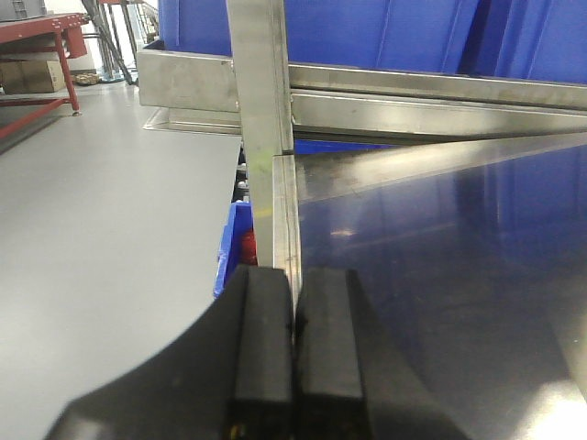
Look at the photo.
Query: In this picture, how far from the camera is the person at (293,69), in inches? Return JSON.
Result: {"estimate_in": null}
